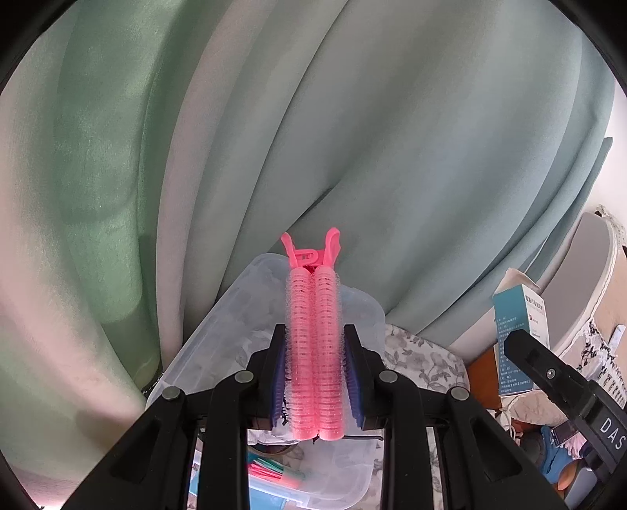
Find a pink roller and give the pixel. If it isn't there, say "unknown".
(314, 353)

